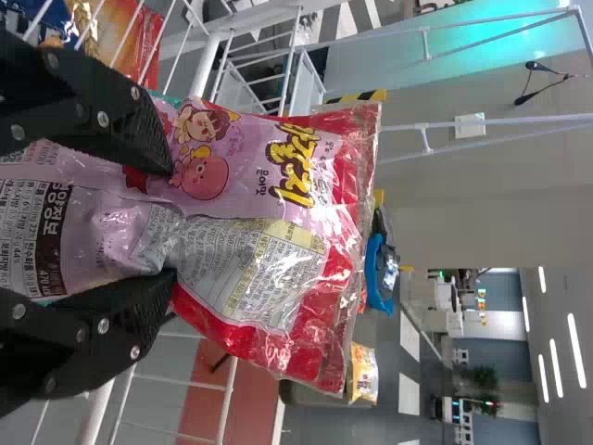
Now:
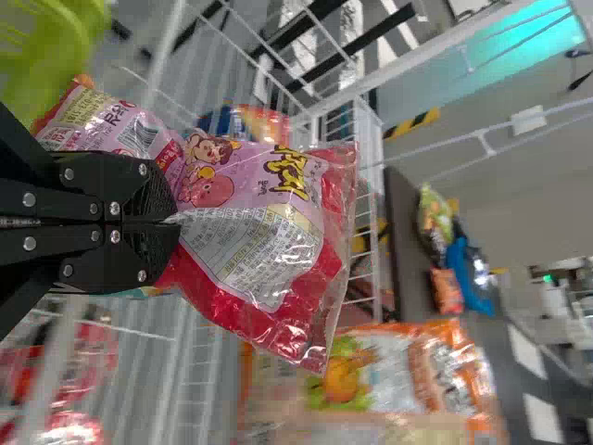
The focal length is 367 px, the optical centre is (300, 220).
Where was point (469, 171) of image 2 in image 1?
[403, 164]
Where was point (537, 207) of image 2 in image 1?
[459, 216]
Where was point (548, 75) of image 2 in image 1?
[499, 84]
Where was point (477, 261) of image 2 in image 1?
[390, 260]
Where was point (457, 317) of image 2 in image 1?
[358, 316]
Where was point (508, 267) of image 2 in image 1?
[415, 266]
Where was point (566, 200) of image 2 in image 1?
[486, 215]
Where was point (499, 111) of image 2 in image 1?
[446, 109]
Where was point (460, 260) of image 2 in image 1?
[375, 257]
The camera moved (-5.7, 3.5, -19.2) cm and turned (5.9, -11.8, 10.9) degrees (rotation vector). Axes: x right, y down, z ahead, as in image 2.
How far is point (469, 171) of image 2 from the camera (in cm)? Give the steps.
Same point in image 1: (403, 164)
Lens distortion: small
Corrected for the turn = (403, 164) rotated by (-5.9, 11.8, -10.9) degrees = (478, 172)
Shift in x = 478 - 469 = 9 px, too small to triangulate
Depth by eye ≈ 168.1 cm
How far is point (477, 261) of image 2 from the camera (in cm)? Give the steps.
Same point in image 1: (390, 260)
Lens distortion: small
Corrected for the turn = (390, 260) rotated by (-5.9, 11.8, -10.9) degrees = (488, 276)
Shift in y = 276 - 261 = 15 px
Pixels from centre = 276 - 220 = 56 px
Depth = (focal length * move down - pixels from centre * move ahead) / shift = (367 * 3.5 - 56 * (-19.2)) / 15 = (1284.5 - (-1075.2)) / 15 = 2359.7 / 15 = 157.3 cm
